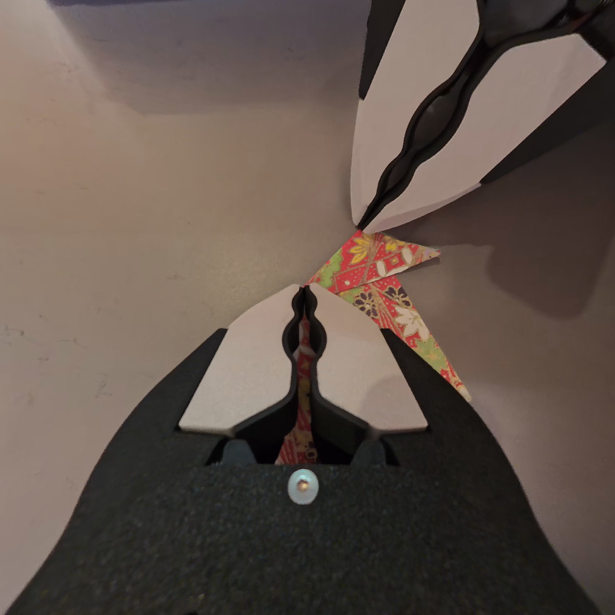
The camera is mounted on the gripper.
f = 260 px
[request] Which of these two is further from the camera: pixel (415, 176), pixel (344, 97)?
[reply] The farther one is pixel (344, 97).
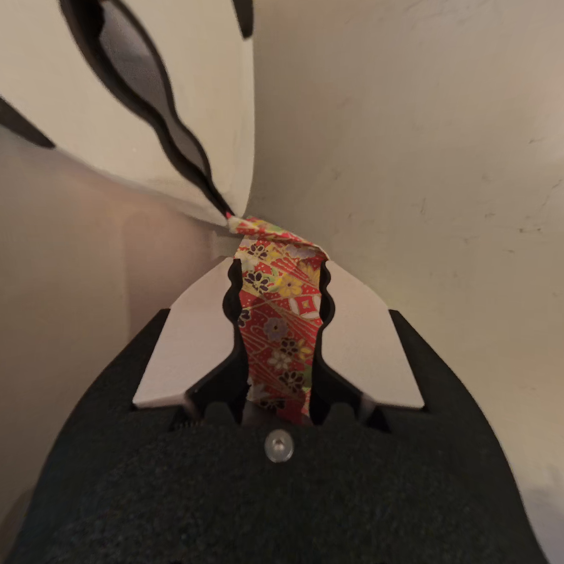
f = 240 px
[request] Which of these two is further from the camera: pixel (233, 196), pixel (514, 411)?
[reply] The farther one is pixel (514, 411).
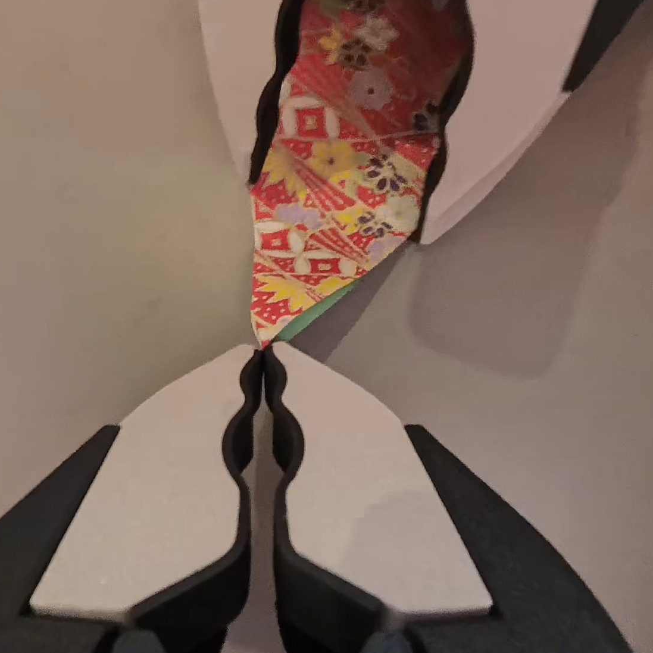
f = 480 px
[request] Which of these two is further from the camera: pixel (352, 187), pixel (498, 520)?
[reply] The farther one is pixel (352, 187).
